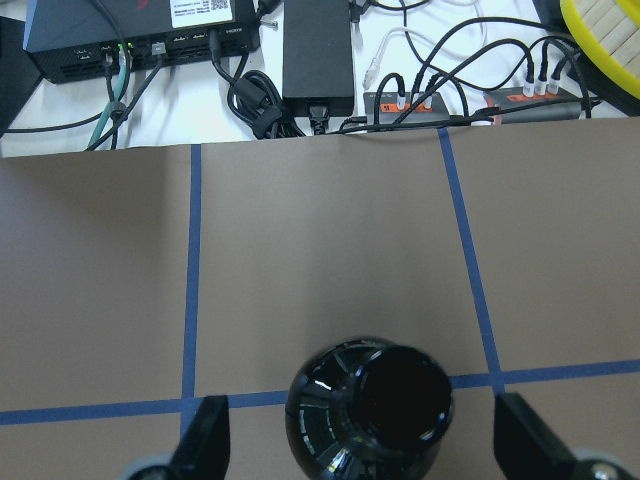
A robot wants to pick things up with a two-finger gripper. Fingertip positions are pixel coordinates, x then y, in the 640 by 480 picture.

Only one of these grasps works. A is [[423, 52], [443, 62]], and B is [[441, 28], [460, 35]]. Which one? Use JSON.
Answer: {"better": "A", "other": "off_balance"}

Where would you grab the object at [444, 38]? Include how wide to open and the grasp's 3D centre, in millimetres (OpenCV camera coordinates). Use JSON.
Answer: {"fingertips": [[424, 51], [444, 59]], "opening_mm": 27, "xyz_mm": [137, -229, 578]}

